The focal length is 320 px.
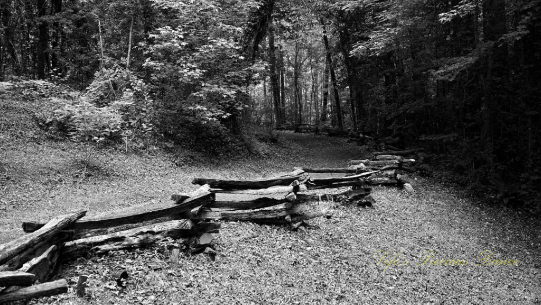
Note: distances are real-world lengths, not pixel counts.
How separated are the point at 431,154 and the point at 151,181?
14.6 m

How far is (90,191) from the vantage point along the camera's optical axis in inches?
358

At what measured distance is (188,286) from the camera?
5070 mm

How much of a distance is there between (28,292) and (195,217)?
275 centimetres

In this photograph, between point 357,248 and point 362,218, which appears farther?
point 362,218

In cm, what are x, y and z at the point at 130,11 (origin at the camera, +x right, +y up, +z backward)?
(-707, 709, -1641)

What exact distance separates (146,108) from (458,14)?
45.6 ft

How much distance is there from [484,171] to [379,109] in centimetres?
899

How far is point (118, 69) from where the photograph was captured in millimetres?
13422

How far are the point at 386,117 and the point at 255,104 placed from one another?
67.4 feet

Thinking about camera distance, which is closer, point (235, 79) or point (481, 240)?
point (481, 240)

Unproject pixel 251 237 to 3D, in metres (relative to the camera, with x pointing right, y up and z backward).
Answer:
(-0.41, -1.87, -7.15)

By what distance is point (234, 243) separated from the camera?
6691 millimetres

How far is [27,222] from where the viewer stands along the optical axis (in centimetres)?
456

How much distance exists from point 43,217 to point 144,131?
693 centimetres

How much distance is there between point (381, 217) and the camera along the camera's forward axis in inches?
410

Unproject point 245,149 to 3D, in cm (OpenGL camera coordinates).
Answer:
(-130, 18, -1680)

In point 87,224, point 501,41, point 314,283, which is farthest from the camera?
point 501,41

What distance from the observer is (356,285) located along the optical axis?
672 centimetres

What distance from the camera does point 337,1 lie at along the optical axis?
19516 mm

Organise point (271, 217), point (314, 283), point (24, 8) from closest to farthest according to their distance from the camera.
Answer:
point (314, 283) < point (271, 217) < point (24, 8)

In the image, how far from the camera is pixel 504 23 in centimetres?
1287

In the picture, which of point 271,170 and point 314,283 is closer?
point 314,283
